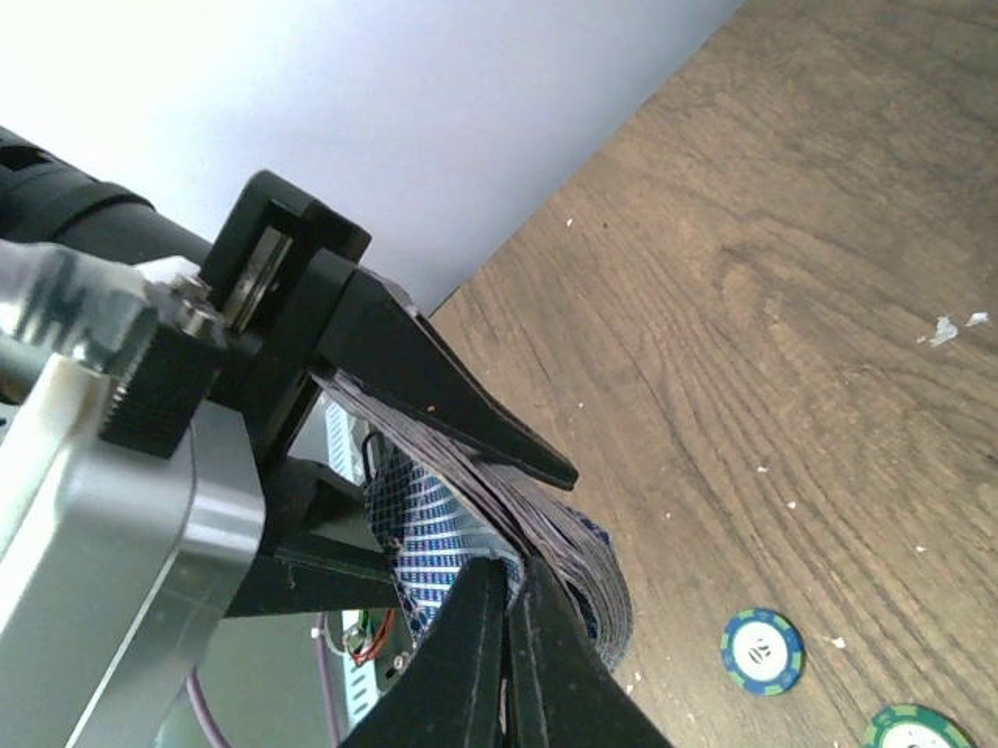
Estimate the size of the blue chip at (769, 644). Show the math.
Actual size ≈ 4.0 cm
Endpoints: (735, 679), (790, 624)
Size in the image = √((790 - 735)² + (679 - 624)²) = 78 px
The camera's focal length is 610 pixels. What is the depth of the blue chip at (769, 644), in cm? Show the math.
Distance = focal length × actual size / size in the image = 610 × 4.0 / 78 = 31.3 cm
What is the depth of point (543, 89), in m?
0.59
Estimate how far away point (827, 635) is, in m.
0.29
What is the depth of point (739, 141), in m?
0.45
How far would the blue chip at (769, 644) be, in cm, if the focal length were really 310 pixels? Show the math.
Distance = focal length × actual size / size in the image = 310 × 4.0 / 78 = 15.9 cm
